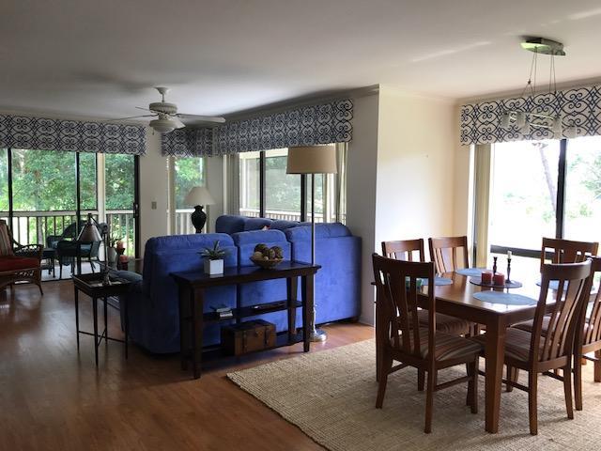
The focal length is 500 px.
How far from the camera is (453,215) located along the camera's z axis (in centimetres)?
568

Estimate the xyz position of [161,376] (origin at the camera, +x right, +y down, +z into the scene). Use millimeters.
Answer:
(-1023, 1105, 3672)

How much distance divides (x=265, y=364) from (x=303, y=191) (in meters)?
2.77

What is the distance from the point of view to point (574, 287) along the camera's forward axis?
9.05 ft

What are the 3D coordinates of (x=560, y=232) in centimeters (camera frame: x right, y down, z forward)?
(253, 7, 488)

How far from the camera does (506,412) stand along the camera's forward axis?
3.11 m

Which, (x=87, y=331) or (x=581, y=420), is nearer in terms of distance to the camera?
(x=581, y=420)

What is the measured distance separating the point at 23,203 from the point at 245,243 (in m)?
4.29

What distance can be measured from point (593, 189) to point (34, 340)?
5.27 meters

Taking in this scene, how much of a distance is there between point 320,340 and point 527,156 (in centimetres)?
287

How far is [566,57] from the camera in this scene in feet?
12.1

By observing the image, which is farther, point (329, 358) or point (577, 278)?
point (329, 358)

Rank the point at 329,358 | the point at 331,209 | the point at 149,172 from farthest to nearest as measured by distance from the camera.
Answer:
1. the point at 149,172
2. the point at 331,209
3. the point at 329,358

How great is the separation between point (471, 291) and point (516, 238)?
95.6 inches

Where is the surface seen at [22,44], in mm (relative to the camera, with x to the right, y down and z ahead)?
(-1965, -1275, 3533)

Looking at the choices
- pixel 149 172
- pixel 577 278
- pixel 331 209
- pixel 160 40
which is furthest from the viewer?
pixel 149 172

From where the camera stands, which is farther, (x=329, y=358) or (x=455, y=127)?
(x=455, y=127)

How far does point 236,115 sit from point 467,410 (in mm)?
5039

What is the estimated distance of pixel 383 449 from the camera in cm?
267

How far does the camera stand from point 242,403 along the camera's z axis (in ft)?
10.6

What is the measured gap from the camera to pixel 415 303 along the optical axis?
2.77 meters

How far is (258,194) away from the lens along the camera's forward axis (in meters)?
7.43

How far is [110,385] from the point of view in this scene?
11.4ft
